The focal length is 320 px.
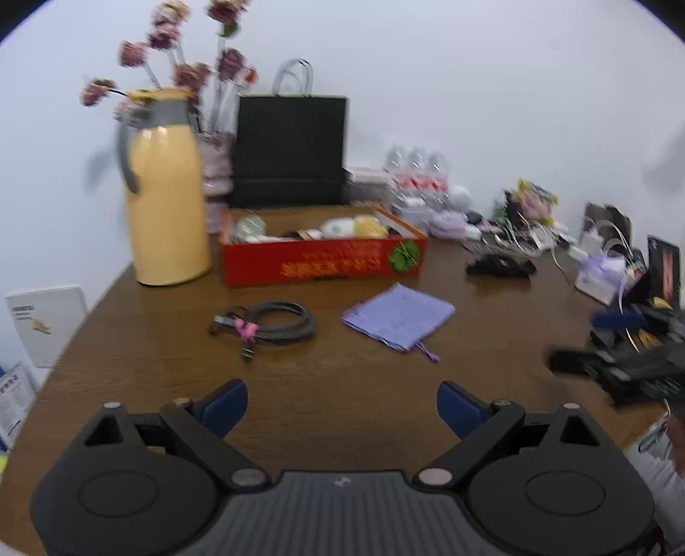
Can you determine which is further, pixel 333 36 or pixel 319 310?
pixel 333 36

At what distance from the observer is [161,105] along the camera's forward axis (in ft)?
1.09

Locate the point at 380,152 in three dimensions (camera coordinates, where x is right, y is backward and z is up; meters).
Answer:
(0.097, -0.760, 0.408)

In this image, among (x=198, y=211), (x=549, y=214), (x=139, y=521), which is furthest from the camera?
(x=549, y=214)

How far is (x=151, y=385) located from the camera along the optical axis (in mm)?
265

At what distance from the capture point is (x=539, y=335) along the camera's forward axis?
0.39m

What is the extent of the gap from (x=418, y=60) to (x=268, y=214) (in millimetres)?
585

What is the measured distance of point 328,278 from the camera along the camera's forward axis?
485 millimetres

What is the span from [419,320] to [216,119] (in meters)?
0.62

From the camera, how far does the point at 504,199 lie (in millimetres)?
894

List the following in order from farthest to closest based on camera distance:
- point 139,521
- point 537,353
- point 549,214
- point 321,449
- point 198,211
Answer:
point 549,214 > point 198,211 > point 537,353 > point 321,449 > point 139,521

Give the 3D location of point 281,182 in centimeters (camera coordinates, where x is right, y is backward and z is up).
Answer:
(-13.6, -65.4, 27.8)

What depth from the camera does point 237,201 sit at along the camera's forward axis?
25.64 inches

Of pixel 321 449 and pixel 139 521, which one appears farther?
pixel 321 449

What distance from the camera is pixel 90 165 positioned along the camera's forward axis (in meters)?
0.58

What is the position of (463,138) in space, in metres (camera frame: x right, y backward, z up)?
(0.346, -0.773, 0.489)

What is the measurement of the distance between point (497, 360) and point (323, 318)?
0.708 ft

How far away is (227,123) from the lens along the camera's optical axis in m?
0.60

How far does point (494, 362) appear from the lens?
1.090ft

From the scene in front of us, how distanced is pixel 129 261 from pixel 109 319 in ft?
1.64

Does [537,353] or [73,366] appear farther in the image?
[537,353]

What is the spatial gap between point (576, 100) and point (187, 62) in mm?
1258

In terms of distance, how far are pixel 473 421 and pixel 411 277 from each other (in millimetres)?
429
